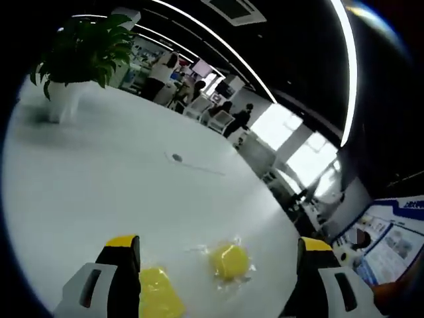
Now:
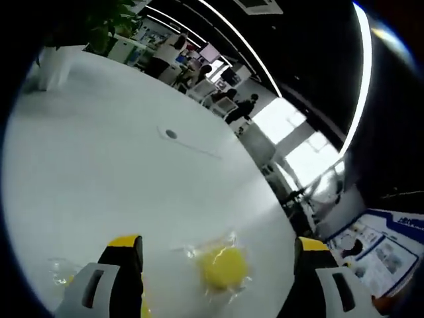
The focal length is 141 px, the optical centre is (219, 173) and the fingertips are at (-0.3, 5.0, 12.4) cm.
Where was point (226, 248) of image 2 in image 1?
[231, 246]
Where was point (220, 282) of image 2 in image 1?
[228, 274]
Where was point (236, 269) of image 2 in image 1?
[241, 262]
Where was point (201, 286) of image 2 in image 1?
[213, 278]
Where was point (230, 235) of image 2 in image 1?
[234, 237]
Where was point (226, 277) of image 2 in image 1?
[233, 269]
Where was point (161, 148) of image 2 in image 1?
[170, 171]
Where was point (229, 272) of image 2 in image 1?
[235, 265]
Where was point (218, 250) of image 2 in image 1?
[225, 248]
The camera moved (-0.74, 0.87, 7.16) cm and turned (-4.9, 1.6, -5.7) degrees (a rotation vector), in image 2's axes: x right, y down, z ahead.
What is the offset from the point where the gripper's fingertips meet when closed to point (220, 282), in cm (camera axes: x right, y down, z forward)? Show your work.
Same point in image 1: (228, 274)
Lens distortion: too large to triangulate
Estimated depth ≈ 15.9 cm
Right of the camera ≈ 0.1 cm
Down from the camera ≈ 15.9 cm
From the fingertips = (right, down, depth) − fingertips = (0.1, 15.9, 15.9) − (-0.3, 5.0, 12.4) = (0.4, 10.9, 3.5) cm
Would the fingertips close on that exact spot? no
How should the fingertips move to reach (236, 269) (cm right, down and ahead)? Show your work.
Same point in image 1: (241, 262)
Lens distortion: noticeable, but triangulation still works here
With the camera's turn undone = (241, 262) rotated by (4.9, -1.6, 5.7) degrees = (228, 247)
Parallax in y = 247 − 269 = -22 px
Pixels from centre = 247 − 173 = 74 px
Depth = (focal length × move down − pixels from centre × move ahead) ÷ parallax = (141 × 0.87 − 74 × 7.16) ÷ (-22) = (122.67 − 529.84) ÷ (-22) = -407.17 ÷ (-22) = 18.5 cm
Right of the camera ≈ 2.8 cm
Down from the camera ≈ 15.3 cm
From the fingertips = (right, down, depth) − fingertips = (2.8, 15.3, 18.5) − (-0.3, 5.0, 12.4) = (3.1, 10.3, 6.1) cm
Would the fingertips close on that exact spot? no
